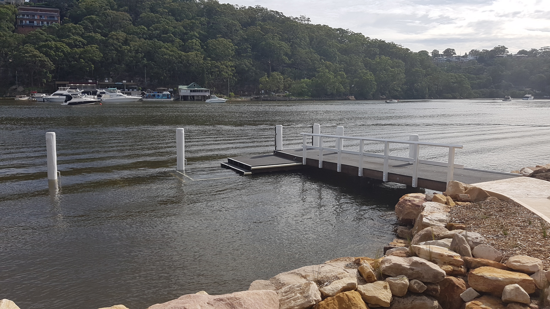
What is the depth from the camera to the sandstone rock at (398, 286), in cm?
517.6
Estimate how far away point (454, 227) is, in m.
7.043
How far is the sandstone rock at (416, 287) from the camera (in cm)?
519.1
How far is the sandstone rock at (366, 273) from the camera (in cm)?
546.9
